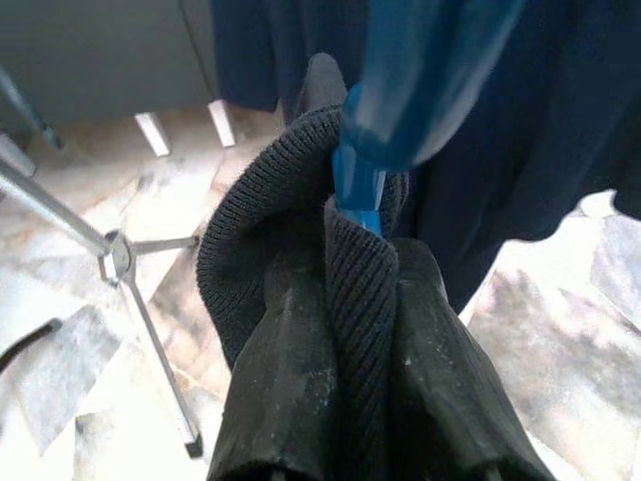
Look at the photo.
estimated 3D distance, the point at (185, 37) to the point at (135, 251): 0.418m
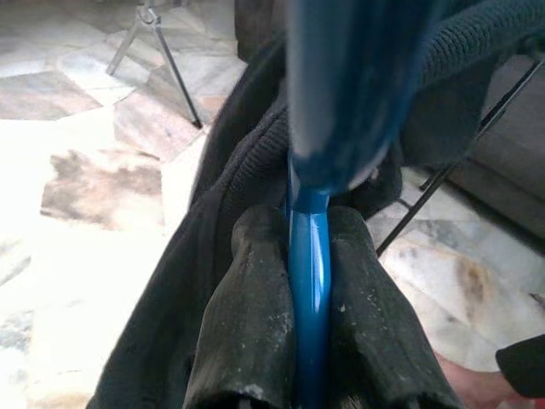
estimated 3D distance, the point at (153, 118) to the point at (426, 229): 0.995m
